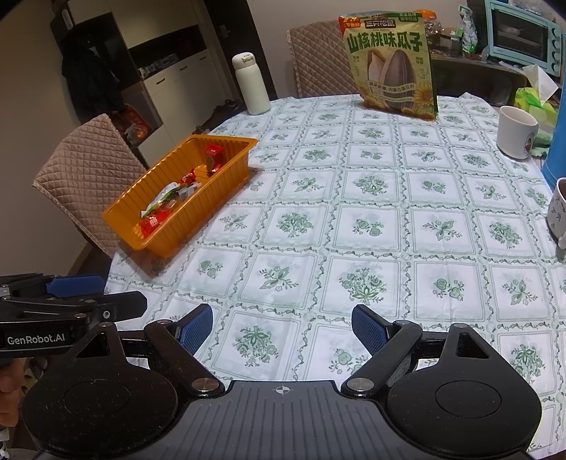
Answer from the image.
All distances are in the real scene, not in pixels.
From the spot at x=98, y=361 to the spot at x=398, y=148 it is 19.9 inches.
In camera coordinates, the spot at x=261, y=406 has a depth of 2.0 inches.
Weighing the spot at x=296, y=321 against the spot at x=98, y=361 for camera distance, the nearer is the spot at x=98, y=361.
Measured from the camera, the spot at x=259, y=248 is 14.0 inches away.
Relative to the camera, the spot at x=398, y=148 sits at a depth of 17.0 inches.
